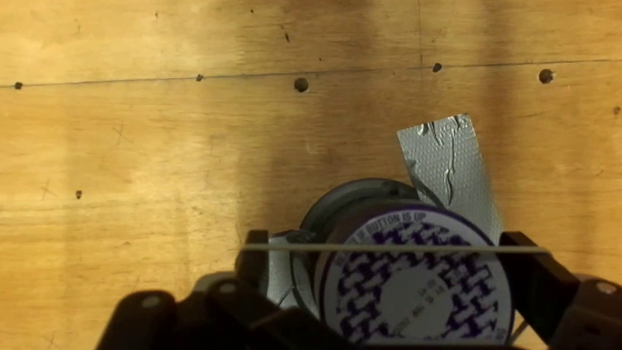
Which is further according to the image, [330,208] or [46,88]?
[46,88]

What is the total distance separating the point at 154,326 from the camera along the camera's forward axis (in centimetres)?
9.6

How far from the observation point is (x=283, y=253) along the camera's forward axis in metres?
0.28

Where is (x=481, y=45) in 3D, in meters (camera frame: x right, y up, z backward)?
(0.113, 0.086, -0.290)

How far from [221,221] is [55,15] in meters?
0.19

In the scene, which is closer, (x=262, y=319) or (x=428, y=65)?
(x=262, y=319)

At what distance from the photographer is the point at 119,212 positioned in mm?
289

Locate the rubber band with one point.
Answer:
(371,248)

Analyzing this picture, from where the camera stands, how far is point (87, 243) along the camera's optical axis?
0.29 meters

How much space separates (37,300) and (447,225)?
27.8 cm

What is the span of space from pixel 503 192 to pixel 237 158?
17.7 cm

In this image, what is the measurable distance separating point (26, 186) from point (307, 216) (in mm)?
195

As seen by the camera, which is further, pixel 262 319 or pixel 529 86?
pixel 529 86

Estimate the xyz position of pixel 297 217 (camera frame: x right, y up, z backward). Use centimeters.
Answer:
(-0.9, -2.8, -28.6)

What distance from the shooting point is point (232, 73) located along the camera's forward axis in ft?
0.96

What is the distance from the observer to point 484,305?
14.7cm

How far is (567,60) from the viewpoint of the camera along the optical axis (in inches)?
11.31

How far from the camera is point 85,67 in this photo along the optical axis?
0.30 metres
